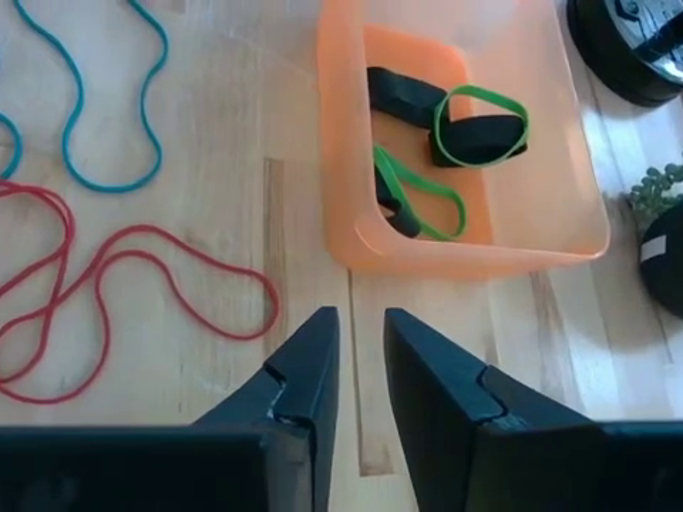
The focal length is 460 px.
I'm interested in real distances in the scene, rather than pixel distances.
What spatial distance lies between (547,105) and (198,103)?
190 millimetres

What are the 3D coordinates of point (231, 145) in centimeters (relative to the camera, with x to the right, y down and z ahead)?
(-5.6, -5.6, 23.3)

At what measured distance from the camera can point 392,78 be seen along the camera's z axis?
261 mm

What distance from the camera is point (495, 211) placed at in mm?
285

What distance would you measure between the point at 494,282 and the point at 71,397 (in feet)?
0.721

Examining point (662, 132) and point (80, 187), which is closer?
point (80, 187)

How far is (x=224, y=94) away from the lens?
0.240 meters

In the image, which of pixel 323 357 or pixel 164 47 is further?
pixel 164 47

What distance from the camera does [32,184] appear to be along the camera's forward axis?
191 mm

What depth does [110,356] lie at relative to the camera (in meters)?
0.184

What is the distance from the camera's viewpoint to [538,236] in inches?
10.12

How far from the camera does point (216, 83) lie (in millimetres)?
240

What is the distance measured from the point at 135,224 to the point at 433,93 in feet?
0.584

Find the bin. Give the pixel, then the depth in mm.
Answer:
(458, 158), 265 mm

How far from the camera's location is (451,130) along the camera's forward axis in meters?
0.264

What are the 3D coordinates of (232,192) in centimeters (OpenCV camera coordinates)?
(-5.3, -3.1, 22.6)

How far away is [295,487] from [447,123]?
25.5cm

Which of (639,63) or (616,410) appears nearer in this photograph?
(616,410)
